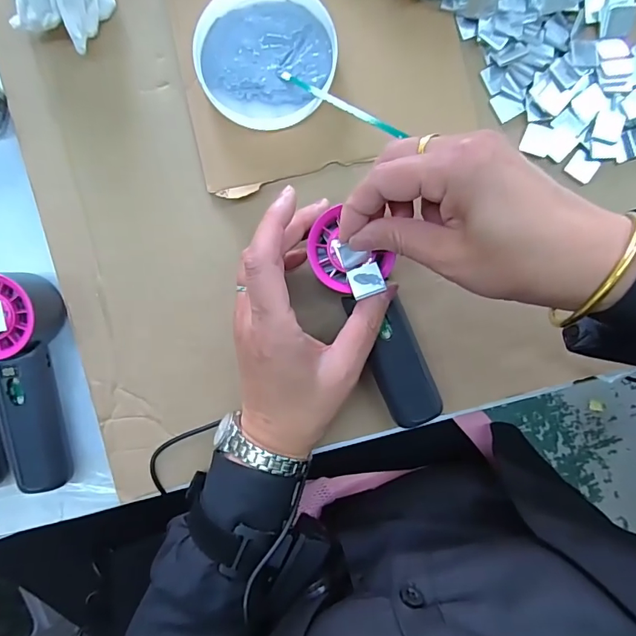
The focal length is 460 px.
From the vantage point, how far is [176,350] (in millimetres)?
352

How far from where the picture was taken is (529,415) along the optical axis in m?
1.090

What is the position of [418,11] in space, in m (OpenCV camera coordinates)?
(0.074, -0.228, 0.347)

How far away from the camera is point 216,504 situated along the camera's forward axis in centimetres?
29.8

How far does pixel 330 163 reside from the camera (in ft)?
1.132

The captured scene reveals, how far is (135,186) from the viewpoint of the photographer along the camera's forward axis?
34.4 centimetres

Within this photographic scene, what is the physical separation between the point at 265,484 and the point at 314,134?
0.829ft

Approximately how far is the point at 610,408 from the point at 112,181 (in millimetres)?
1168

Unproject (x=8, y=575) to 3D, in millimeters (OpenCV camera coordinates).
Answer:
(-832, 692, 1198)

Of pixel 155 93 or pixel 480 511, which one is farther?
pixel 155 93

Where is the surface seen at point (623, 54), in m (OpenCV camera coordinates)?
(0.222, -0.192, 0.345)

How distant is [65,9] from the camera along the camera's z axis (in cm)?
30.3

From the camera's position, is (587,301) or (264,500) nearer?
(587,301)

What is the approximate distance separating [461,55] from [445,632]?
0.366 meters

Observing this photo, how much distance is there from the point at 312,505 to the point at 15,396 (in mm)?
258

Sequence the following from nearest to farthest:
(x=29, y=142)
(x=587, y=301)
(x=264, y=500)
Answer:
(x=587, y=301), (x=264, y=500), (x=29, y=142)

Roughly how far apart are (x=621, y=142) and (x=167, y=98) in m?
0.336

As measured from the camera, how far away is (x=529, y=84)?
34.3 centimetres

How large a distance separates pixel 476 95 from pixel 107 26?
28.2 centimetres

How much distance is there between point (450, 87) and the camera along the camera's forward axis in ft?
1.147

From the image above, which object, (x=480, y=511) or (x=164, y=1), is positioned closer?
(x=480, y=511)

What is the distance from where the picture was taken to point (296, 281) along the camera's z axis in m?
0.340

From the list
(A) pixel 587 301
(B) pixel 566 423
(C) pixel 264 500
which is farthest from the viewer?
(B) pixel 566 423
